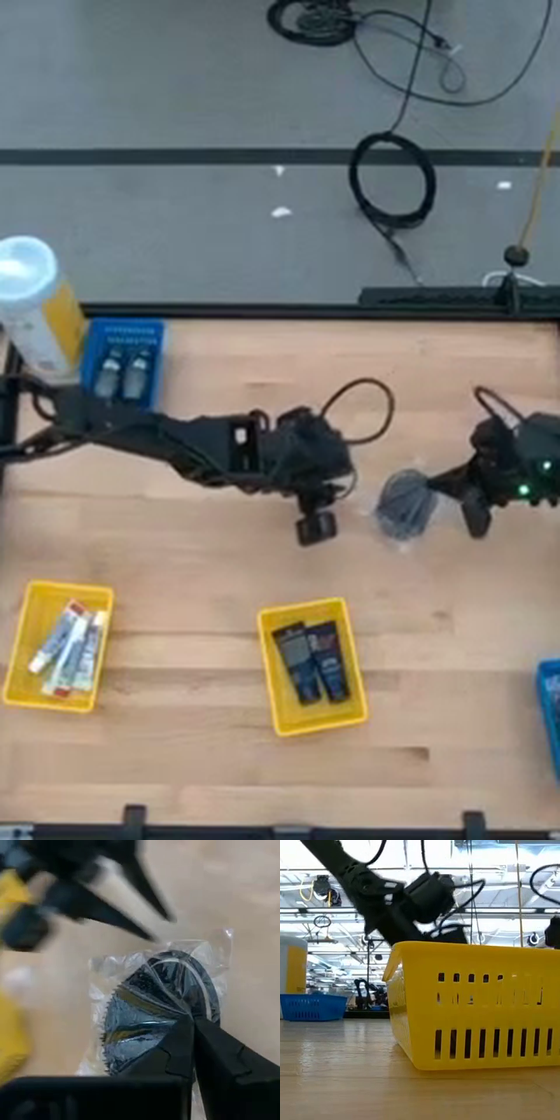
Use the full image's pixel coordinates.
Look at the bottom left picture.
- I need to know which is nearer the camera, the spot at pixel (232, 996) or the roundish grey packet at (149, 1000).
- the roundish grey packet at (149, 1000)
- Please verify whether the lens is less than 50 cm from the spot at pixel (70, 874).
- yes
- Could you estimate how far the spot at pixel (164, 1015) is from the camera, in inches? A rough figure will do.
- 5 in
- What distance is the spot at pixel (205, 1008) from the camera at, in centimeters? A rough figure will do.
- 12 cm
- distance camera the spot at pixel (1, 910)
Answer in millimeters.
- 477 mm
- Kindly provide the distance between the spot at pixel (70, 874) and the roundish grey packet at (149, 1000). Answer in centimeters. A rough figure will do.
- 12 cm
